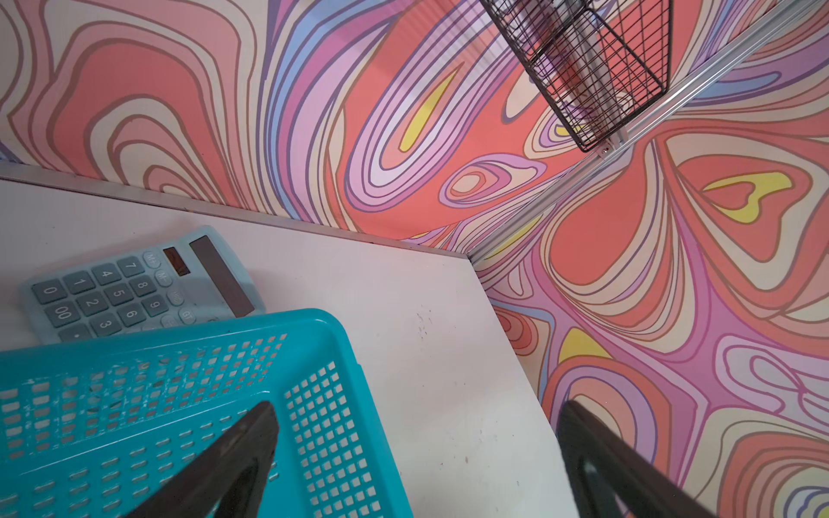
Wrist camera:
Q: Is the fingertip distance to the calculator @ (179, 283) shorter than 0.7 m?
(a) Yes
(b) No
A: a
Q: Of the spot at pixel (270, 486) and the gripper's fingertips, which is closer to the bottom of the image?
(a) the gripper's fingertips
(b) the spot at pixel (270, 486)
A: b
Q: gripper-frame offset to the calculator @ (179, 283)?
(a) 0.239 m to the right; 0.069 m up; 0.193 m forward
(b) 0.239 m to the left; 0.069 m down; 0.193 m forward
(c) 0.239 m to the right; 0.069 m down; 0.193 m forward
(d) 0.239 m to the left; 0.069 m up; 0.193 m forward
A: b
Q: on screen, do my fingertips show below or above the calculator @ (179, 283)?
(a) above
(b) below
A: b
